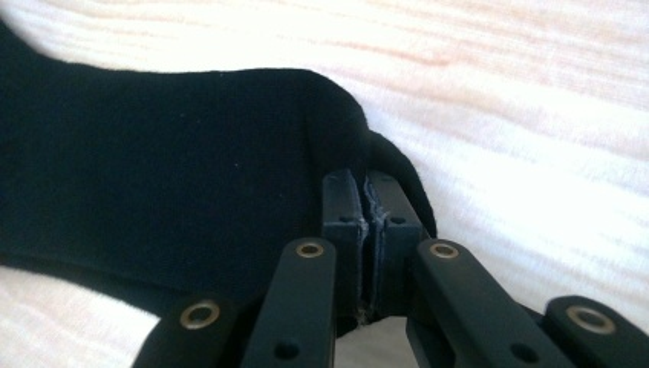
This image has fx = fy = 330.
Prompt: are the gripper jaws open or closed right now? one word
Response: Closed

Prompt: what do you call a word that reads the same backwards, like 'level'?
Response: A palindrome

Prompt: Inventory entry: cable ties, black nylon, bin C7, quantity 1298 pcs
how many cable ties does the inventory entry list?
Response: The entry lists 1298 pcs of cable ties.

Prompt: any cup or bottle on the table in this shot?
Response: No, there's no cup or bottle in view.

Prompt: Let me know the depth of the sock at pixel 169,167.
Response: Around 4.6 inches

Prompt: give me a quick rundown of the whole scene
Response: A dark piece of fabric, possibly a sock, lies on a pale wood-grain surface and runs off the left side of the frame. A black two-finger gripper comes in from the bottom, with its fingertips together at the right end of the fabric. Nothing else is on the visible part of the surface.

